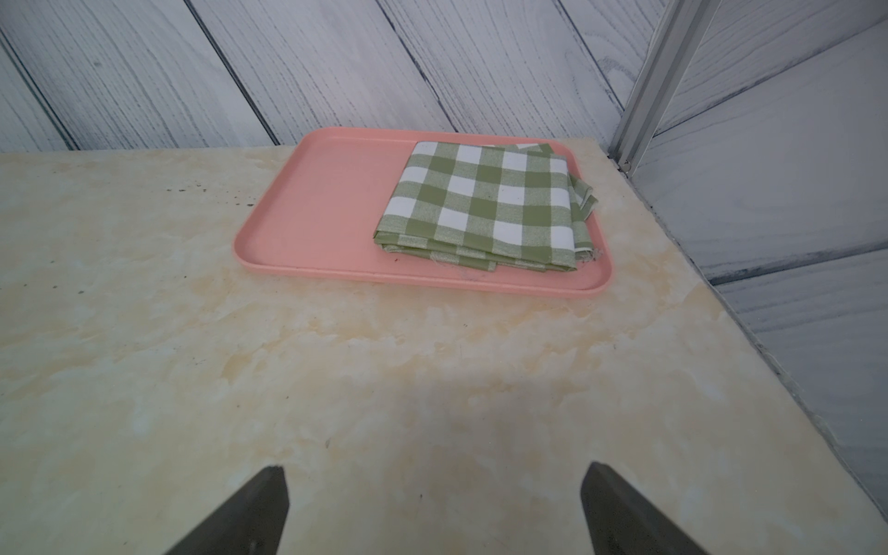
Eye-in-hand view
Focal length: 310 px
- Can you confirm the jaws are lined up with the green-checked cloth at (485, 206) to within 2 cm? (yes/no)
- No.
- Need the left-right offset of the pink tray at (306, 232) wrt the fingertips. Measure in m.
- My estimate is 0.112 m to the left.
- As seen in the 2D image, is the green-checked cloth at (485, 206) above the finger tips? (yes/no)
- Yes.
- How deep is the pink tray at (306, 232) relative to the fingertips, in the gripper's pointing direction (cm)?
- The pink tray at (306, 232): 18.9 cm.
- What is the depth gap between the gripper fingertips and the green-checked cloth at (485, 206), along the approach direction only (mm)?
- 206 mm ahead.
